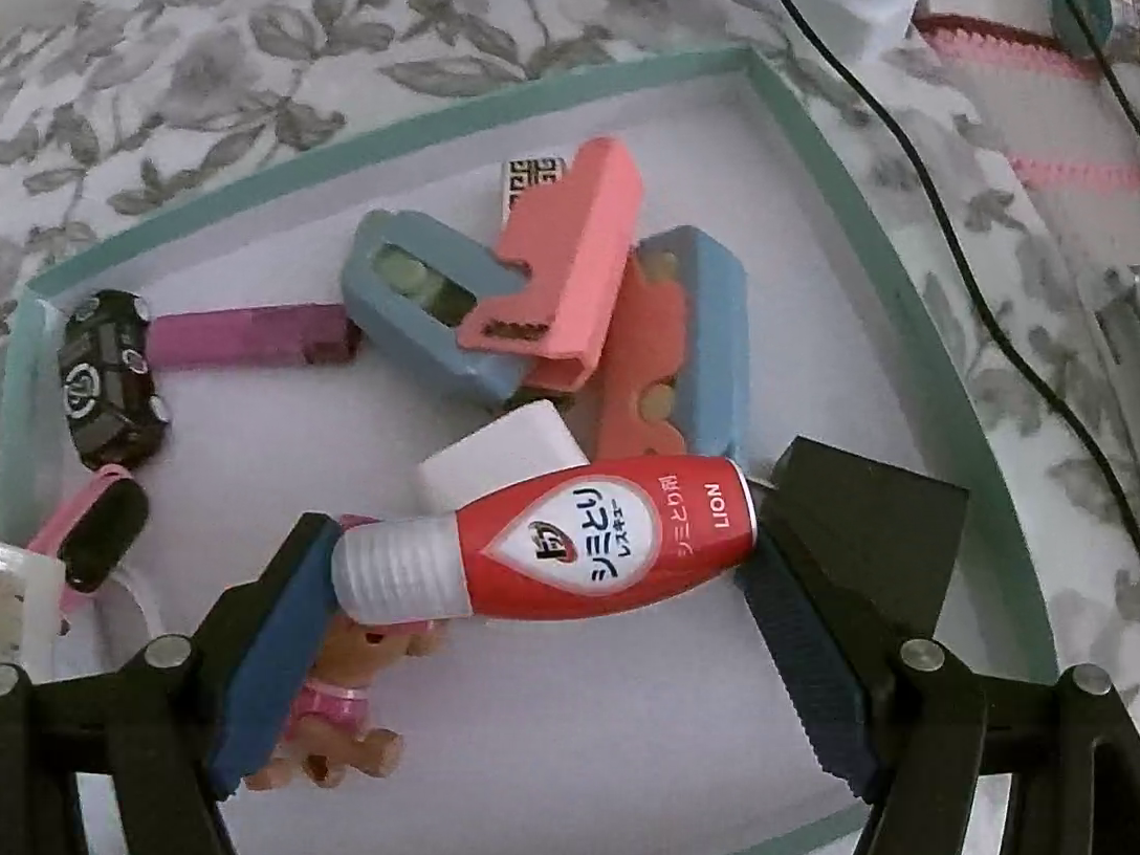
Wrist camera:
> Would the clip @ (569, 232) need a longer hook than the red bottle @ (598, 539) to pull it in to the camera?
Yes.
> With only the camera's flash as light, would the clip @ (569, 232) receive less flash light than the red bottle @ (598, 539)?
Yes.
